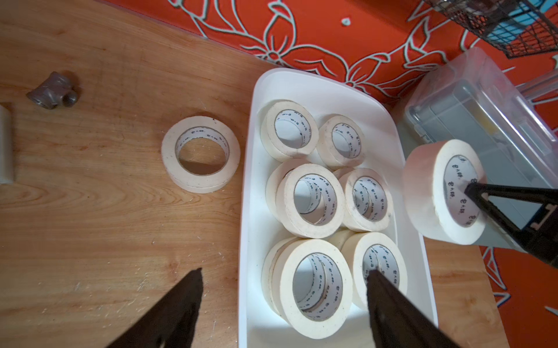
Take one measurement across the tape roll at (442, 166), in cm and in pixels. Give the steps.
Physical span ~ 11.0 cm
Edge pixels: (444, 141), (444, 240)
Span in pixels = 240 - 141 = 99 px
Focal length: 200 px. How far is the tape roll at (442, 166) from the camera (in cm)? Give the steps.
Distance = focal length * physical span / span in pixels = 200 * 11.0 / 99 = 22.2 cm
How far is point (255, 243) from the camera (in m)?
0.328
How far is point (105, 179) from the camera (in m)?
0.281
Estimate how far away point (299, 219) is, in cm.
29.3
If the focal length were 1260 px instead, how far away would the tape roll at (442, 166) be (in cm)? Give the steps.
Distance = focal length * physical span / span in pixels = 1260 * 11.0 / 99 = 140.0 cm
